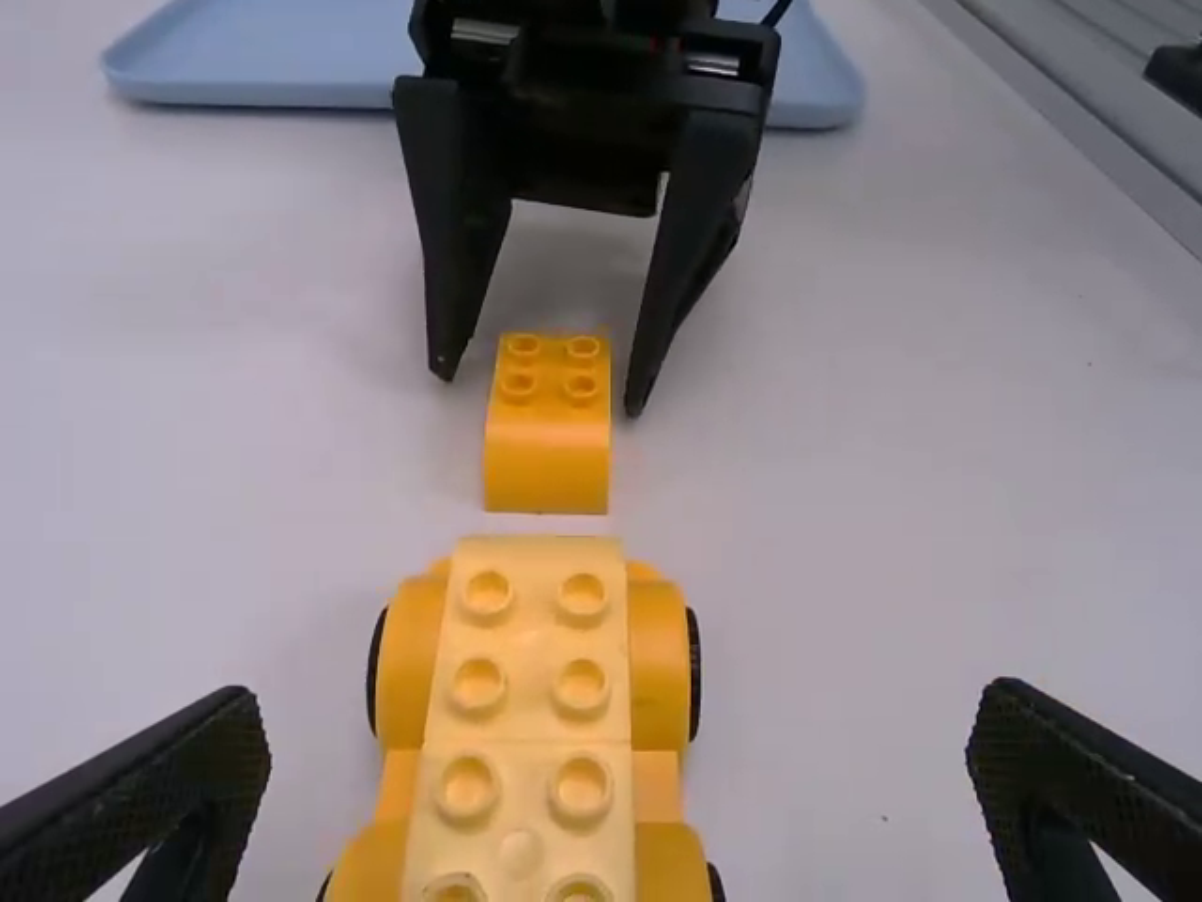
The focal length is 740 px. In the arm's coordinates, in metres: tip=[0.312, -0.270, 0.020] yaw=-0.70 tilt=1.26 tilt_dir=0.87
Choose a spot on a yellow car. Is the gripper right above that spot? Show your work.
Yellow car: at (524, 639)
Spot straight below the gripper: (621, 784)
Gap right in the picture ≈ -0.016 m
Gap up in the picture ≈ 0.024 m
Picture right, in the arm's axes = (cos(yaw), sin(yaw)) = (cos(-0.70), sin(-0.70)) = (0.765, -0.644)
Picture up, in the arm's axes = (-sin(yaw), cos(yaw)) = (0.644, 0.765)
Move = gap right × picture right + gap up × picture up = -0.016 × (0.765, -0.644) + 0.024 × (0.644, 0.765) = (0.003, 0.029) m
New position = tip + move = (0.312, -0.270) + (0.003, 0.029) = (0.315, -0.241) m
Length of the move = √(0.003² + 0.029²) = 0.029 m
Lined up (within 0.02 m)? 0.029 ≥ 0.02, so no
